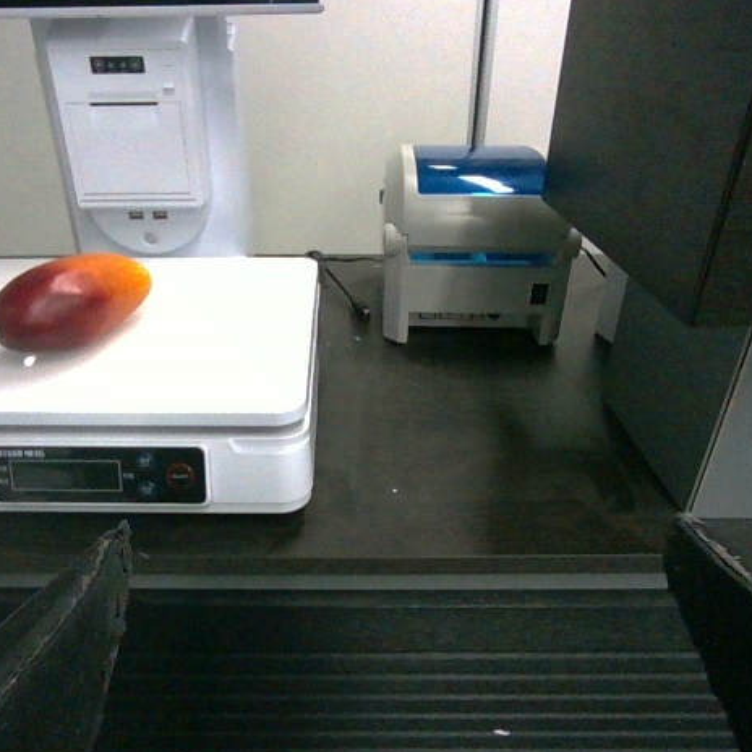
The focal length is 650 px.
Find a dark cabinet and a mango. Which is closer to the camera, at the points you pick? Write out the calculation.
Dark cabinet: at (675, 159), depth ≈ 32.1 cm
Mango: at (68, 300), depth ≈ 42.0 cm
Compare the depths: 32.1 < 42.0
Closer to the camera: dark cabinet
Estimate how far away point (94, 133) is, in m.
0.603
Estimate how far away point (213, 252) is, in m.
0.704
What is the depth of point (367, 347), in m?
0.661
